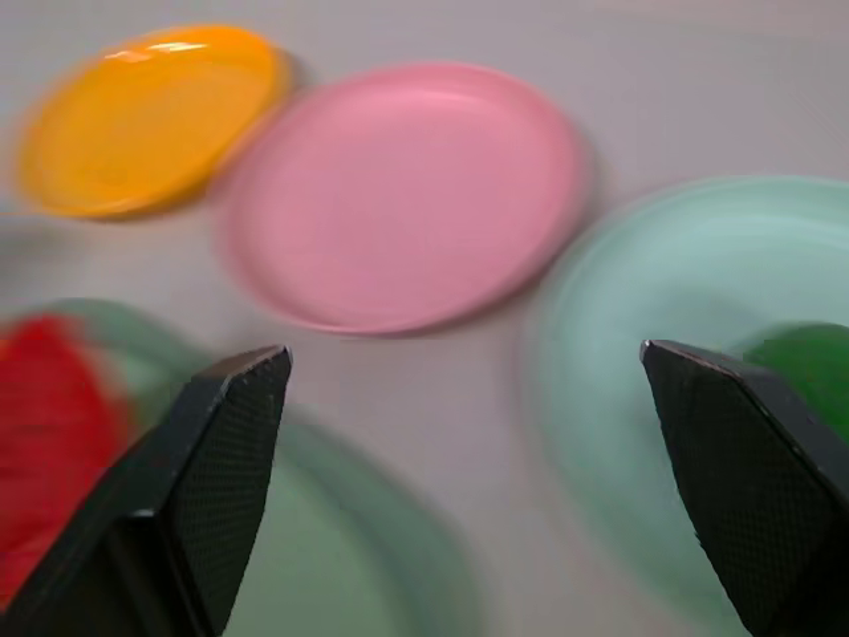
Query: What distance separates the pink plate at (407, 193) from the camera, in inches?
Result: 11.7 in
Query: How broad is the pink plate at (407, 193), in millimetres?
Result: 199 mm
